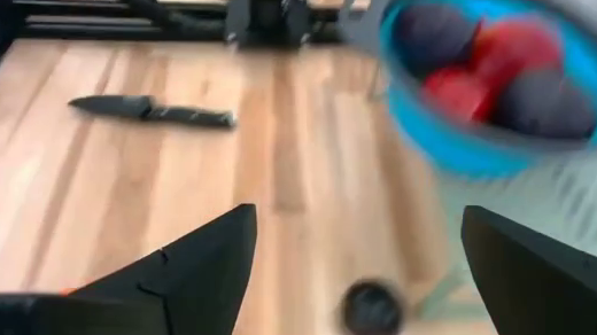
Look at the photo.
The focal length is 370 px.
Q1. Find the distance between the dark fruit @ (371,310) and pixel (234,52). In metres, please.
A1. 0.414

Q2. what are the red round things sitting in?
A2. they're in the blue container, next to some dark round ones.

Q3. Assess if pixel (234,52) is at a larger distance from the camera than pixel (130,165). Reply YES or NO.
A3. YES.

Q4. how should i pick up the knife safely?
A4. grab it by the black handle and keep clear of the blade.

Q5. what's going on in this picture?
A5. a gripper is held over a striped wooden surface, with a knife lying on it, a blue container of red and dark round items off to the right, and a small dark round thing near the bottom.

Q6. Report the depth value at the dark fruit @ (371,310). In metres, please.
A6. 0.312

